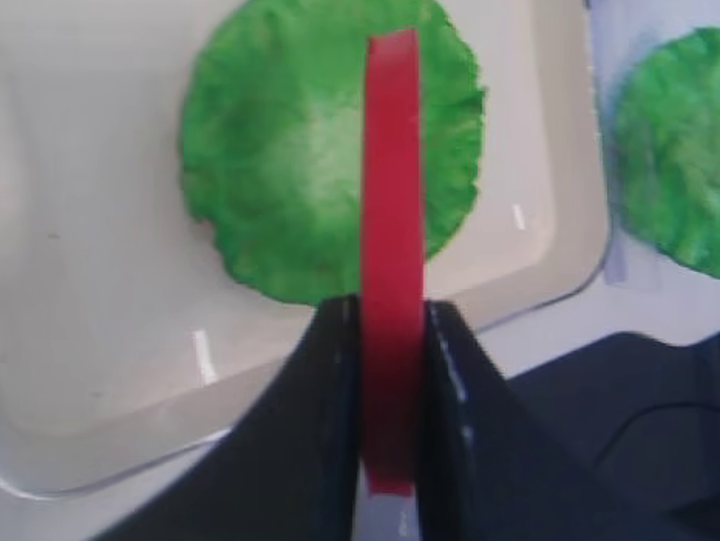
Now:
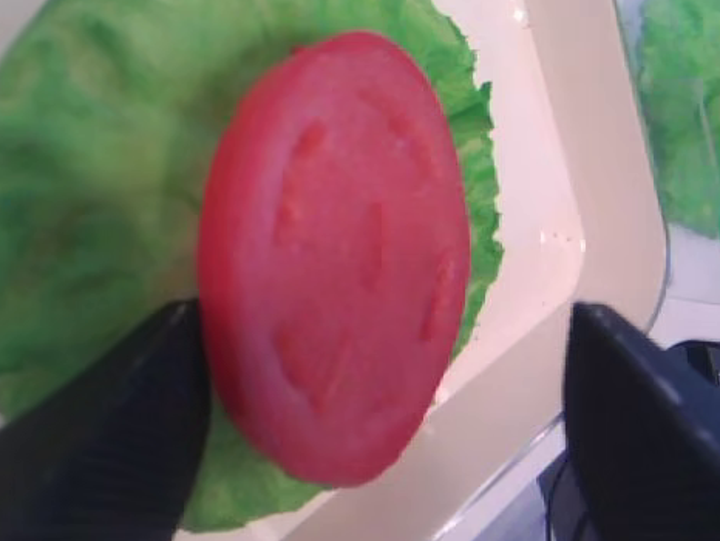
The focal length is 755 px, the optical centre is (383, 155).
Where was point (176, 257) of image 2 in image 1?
[286, 139]
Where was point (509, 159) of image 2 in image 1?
[506, 153]
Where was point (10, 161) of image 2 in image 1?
[219, 69]
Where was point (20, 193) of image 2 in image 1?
[220, 86]
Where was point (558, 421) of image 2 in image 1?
[503, 321]
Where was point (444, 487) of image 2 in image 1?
hidden
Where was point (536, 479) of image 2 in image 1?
hidden
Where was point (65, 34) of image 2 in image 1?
[255, 13]
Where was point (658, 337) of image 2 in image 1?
[611, 318]
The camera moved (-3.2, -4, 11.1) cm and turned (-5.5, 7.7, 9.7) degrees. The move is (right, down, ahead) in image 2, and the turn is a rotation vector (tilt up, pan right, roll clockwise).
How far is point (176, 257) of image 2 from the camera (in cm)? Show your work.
Same point in image 1: (286, 139)
Lens distortion: small
Corrected for the turn = (286, 139) rotated by (5.5, -7.7, -9.7) degrees = (172, 91)
Shift in y = 91 - 257 = -166 px
Pixels from centre = 91 - 155 = -64 px
Depth = (focal length · move down - pixels from centre · move ahead) / shift = (755 · (-4) - (-64) · 11.1) / (-166) = (-3020 - (-710.4)) / (-166) = -2309.6 / (-166) = 13.9 cm
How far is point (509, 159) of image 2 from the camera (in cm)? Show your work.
Same point in image 1: (506, 153)
Lens distortion: small
Corrected for the turn = (506, 153) rotated by (5.5, -7.7, -9.7) degrees = (396, 69)
Shift in x = 396 - 509 = -113 px
Pixels from centre = 396 - 383 = 13 px
Depth = (focal length · move right - pixels from centre · move ahead) / shift = (755 · (-3.2) - 13 · 11.1) / (-113) = (-2416 - 144.3) / (-113) = -2560.3 / (-113) = 22.7 cm
